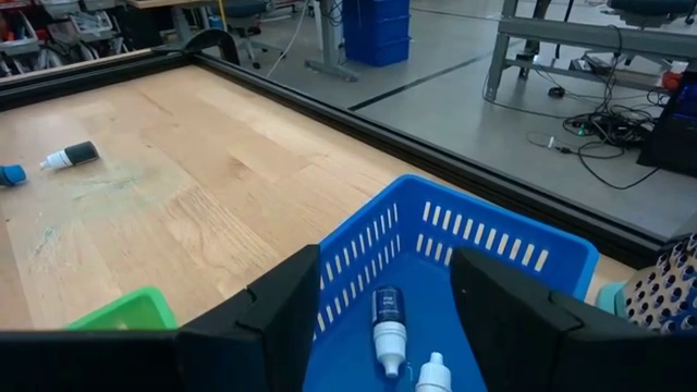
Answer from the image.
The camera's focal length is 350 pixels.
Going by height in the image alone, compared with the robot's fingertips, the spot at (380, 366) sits lower.
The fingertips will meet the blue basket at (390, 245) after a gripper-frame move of 1.5cm right, 5.5cm down and 11.0cm forward.
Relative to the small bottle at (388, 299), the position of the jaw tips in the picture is higher.
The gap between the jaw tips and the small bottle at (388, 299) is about 9.5cm.
